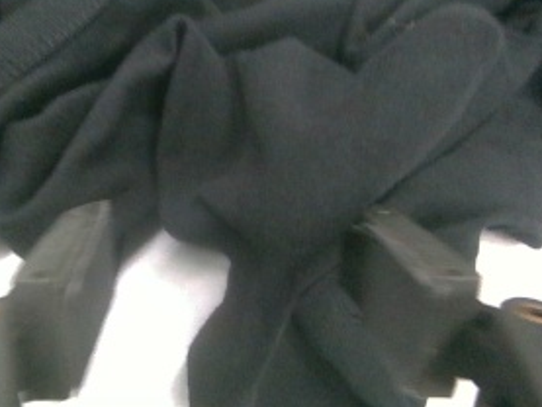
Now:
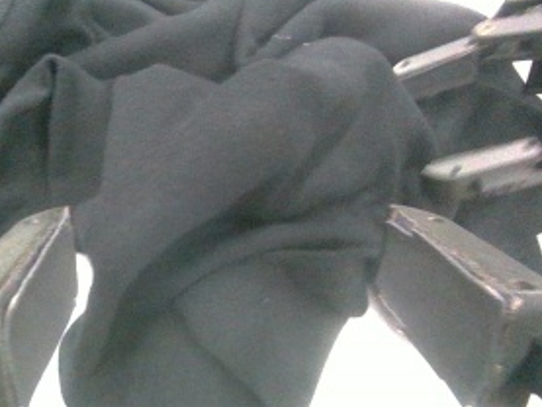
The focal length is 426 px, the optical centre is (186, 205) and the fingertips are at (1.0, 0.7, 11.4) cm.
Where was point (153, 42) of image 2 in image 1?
[269, 19]
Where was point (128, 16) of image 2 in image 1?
out of view
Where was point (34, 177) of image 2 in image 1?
[140, 156]
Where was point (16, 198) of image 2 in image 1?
[124, 179]
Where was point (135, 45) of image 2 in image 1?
[252, 21]
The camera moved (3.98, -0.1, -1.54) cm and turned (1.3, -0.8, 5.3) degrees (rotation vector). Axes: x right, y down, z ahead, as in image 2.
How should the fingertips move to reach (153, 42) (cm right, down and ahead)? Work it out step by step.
In image 1: (269, 19)
Lens distortion: small
With the camera's turn undone = (269, 19) rotated by (-1.3, 0.8, -5.3) degrees = (257, 23)
Disparity in x = 257 − 153 = 104 px
Pixels from centre = 257 − 186 = 71 px
Depth = (focal length × move right − pixels from centre × move ahead) / disparity = (426 × 3.98 − 71 × (-1.54)) / 104 = (1695.48 − (-109.34)) / 104 = 1804.82 / 104 = 17.4 cm
Right of the camera = (x − centre x) × depth / focal length = (153 − 186) × 17.4 / 426 = -1.3 cm
Down from the camera = (y − centre y) × depth / focal length = (42 − 205) × 17.4 / 426 = -6.7 cm
From the fingertips = (right, down, depth) − fingertips = (-1.3, -6.7, 17.4) − (1.0, 0.7, 11.4) = (-2.3, -7.4, 6.0) cm
Between the fingers? no
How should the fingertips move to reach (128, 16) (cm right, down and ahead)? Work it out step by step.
In image 1: out of view, so can't triangulate
Depth ≈ 18.4 cm
Right of the camera = (x − centre x) × depth / focal length = (128 − 186) × 18.4 / 426 = -2.5 cm
Down from the camera = (y − centre y) × depth / focal length = (16 − 205) × 18.4 / 426 = -8.2 cm
From the fingertips = (right, down, depth) − fingertips = (-2.5, -8.2, 18.4) − (1.0, 0.7, 11.4) = (-3.5, -8.9, 7.0) cm
Between the fingers? no
